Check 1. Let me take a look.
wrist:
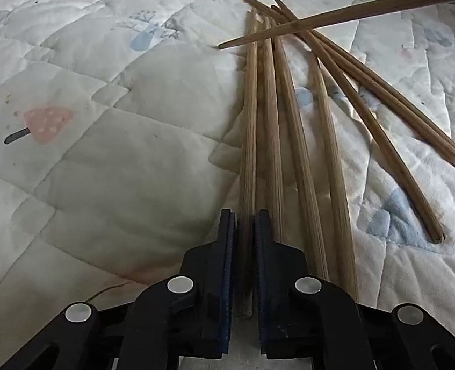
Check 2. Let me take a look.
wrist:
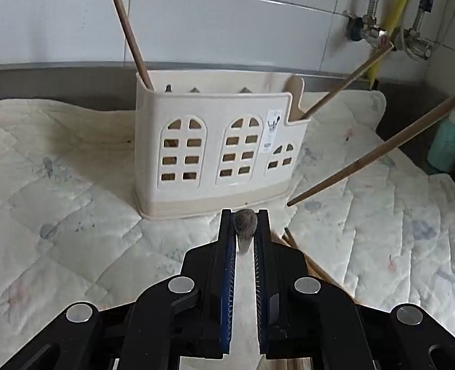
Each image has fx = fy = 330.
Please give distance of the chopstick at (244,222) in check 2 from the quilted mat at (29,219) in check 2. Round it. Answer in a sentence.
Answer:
The vector from the chopstick at (244,222) in check 2 to the quilted mat at (29,219) in check 2 has a length of 28 cm.
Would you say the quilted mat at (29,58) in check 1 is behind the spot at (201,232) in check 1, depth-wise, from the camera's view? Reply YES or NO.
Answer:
YES
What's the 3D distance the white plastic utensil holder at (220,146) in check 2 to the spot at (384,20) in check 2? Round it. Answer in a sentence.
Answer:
Measured in 3D, the distance from the white plastic utensil holder at (220,146) in check 2 to the spot at (384,20) in check 2 is 45 cm.
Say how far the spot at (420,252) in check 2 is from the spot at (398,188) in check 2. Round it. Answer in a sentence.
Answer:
The estimated distance from the spot at (398,188) in check 2 to the spot at (420,252) in check 2 is 14 cm.
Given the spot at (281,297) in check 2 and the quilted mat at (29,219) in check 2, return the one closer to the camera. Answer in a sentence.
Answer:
Between the spot at (281,297) in check 2 and the quilted mat at (29,219) in check 2, the lens is nearest to the spot at (281,297) in check 2.
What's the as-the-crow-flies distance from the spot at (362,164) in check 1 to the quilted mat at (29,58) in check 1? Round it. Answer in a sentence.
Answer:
The actual distance between the spot at (362,164) in check 1 and the quilted mat at (29,58) in check 1 is close to 21 cm.
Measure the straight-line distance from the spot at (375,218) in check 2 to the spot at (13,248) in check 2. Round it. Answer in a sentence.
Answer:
A straight line from the spot at (375,218) in check 2 to the spot at (13,248) in check 2 would be 42 cm long.
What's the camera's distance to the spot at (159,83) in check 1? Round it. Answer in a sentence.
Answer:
The spot at (159,83) in check 1 appears at a camera distance of 18 cm.
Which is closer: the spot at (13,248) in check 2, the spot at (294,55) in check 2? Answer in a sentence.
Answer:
Comparing how far the spot at (13,248) in check 2 and the spot at (294,55) in check 2 are from the camera, the nearer is the spot at (13,248) in check 2.
